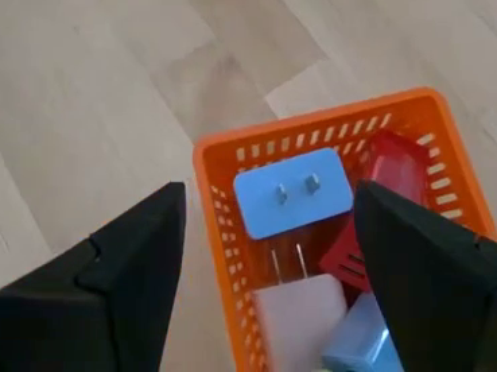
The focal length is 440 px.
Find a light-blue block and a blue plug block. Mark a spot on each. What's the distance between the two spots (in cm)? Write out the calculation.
Light-blue block: pixel (272, 216), depth ~ 17.7 cm
Blue plug block: pixel (360, 351), depth ~ 16.0 cm
Gap in the image plane ~ 5.6 cm
Depth gap = 17.7 - 16.0 = 1.7 cm
Distance = sqrt(gap in the image plane**2 + depth gap**2) = sqrt(5.6**2 + 1.7**2) = 5.9 cm
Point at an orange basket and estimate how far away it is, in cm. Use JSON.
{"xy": [411, 113], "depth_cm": 19.7}
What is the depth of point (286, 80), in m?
0.253
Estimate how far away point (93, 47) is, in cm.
26.0
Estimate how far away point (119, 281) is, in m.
0.062
